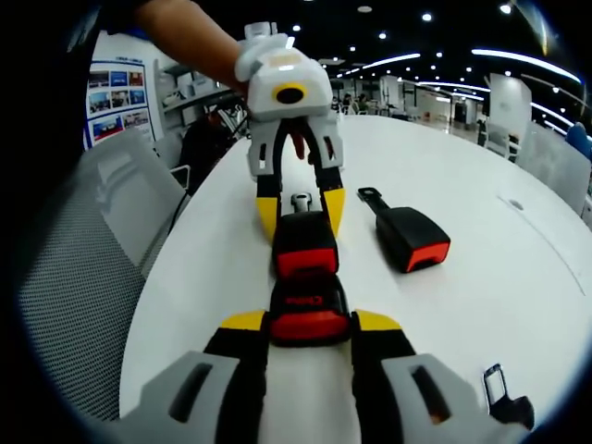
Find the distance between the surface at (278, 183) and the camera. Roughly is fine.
7 inches
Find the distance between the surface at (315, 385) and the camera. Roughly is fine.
3 inches
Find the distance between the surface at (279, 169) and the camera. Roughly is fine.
8 inches
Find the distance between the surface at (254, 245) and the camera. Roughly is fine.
8 inches
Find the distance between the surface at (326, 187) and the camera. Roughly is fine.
7 inches
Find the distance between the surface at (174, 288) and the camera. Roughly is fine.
6 inches
